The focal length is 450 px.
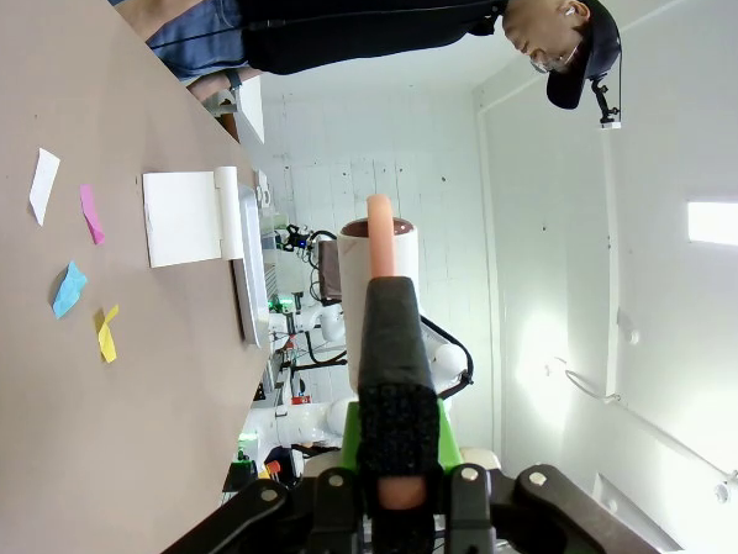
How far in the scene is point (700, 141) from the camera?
5.134ft

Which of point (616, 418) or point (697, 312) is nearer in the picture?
point (697, 312)

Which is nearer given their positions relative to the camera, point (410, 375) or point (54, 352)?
point (410, 375)

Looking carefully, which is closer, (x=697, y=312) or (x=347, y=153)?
(x=697, y=312)

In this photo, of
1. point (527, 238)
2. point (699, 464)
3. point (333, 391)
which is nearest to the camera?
point (699, 464)

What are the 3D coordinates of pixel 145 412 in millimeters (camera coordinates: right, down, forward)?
(-212, 128, 374)

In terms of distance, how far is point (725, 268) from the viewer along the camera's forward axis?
150.9 cm

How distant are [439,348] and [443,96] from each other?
10.867ft

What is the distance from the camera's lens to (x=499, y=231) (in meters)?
3.866

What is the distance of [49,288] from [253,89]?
1458 millimetres

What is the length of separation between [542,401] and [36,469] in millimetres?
3559

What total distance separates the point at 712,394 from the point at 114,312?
2236mm

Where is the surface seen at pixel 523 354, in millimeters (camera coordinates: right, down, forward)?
(1299, 649, 3567)

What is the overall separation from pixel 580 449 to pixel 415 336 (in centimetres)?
316.3

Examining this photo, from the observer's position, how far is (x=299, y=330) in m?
2.452

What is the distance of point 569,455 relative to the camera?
283.9 cm

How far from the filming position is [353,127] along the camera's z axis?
3.909 meters

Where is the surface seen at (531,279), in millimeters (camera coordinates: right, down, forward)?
(1265, 18, 3340)

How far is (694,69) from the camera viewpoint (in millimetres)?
1496

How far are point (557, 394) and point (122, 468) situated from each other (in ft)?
10.565

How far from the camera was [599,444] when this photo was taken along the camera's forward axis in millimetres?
2472

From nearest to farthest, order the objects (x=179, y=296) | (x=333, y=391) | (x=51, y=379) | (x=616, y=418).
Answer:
1. (x=51, y=379)
2. (x=179, y=296)
3. (x=616, y=418)
4. (x=333, y=391)

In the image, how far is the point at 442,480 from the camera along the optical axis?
99 mm
